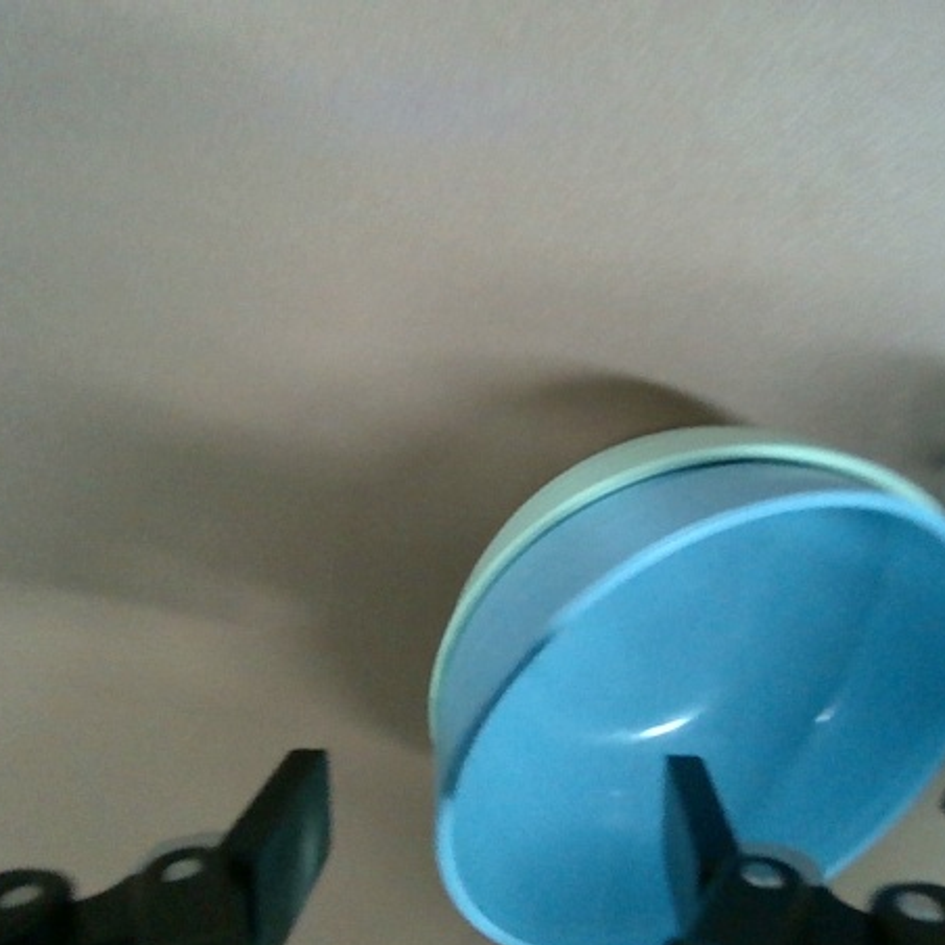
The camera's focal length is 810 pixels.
- Right or left: which way to slide the gripper toward the green bowl near (707, 444)?
- Right
- In the gripper's own coordinates, how far up or down is the green bowl near (707, 444) from its approach axis? Roughly is fine.
- Up 0.08 m
- Tool tip moves 0.03 m along its heading. Still short of the green bowl near (707, 444) afterwards? (Y/N)
- N
